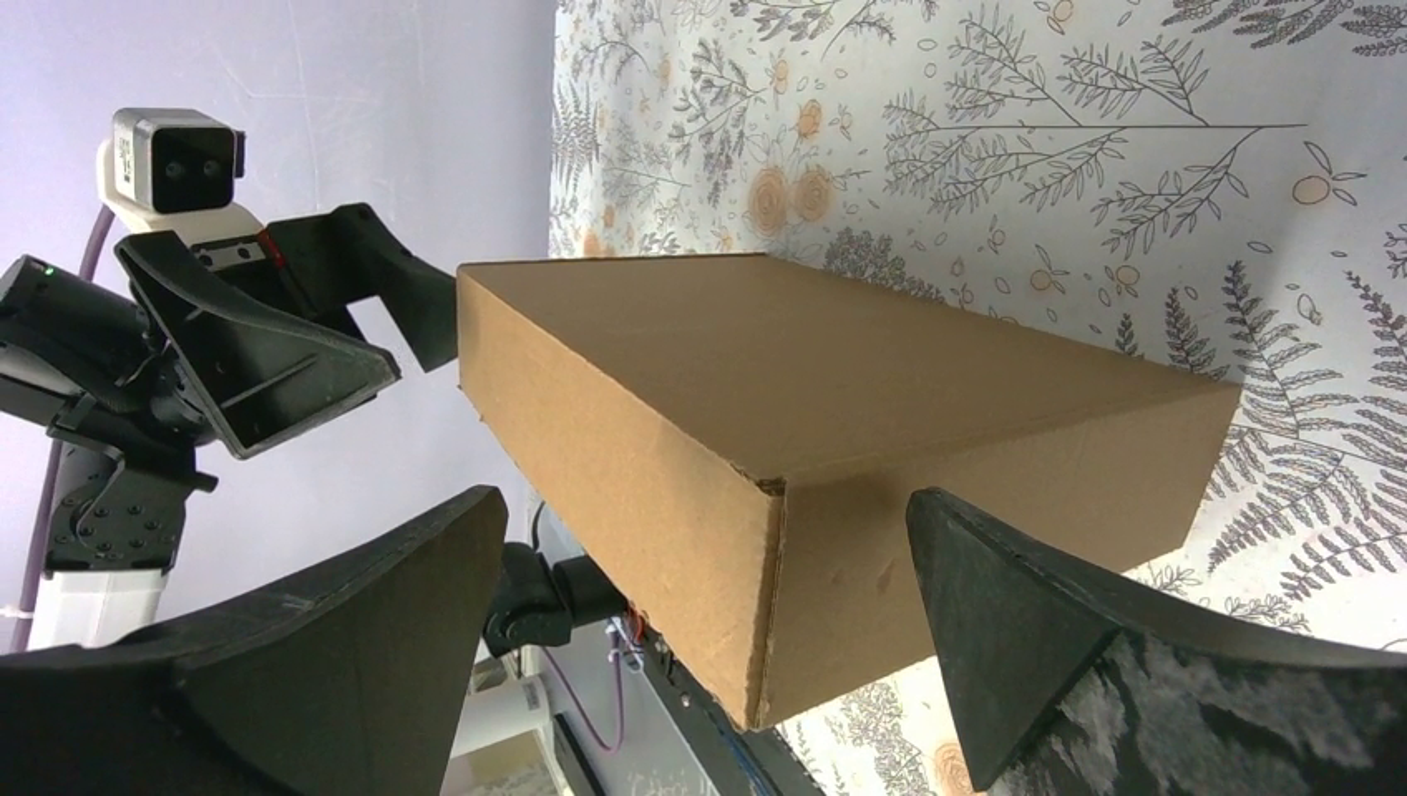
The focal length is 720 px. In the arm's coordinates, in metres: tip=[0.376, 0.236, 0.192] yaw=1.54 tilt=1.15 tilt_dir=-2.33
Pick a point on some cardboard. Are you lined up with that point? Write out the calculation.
Cardboard: pixel (725, 398)
Going straight down, the gripper lands at: (724, 490)
Offset right in the picture ~ -0.029 m
Offset up in the picture ~ 0.012 m
Picture right, in the arm's axes = (cos(yaw), sin(yaw)) = (cos(1.54), sin(1.54)) = (0.031, 1.000)
Picture up, in the arm's axes = (-sin(yaw), cos(yaw)) = (-1.000, 0.031)
Move = offset right * picture right + offset up * picture up = -0.029 * (0.031, 1.000) + 0.012 * (-1.000, 0.031) = (-0.013, -0.029) m
New position = tip + move = (0.376, 0.236) + (-0.013, -0.029) = (0.363, 0.207) m
Length of the move = sqrt((-0.013)**2 + (-0.029)**2) = 0.032 m
Lined up (within 0.02 m)? 0.032 >= 0.02, so no
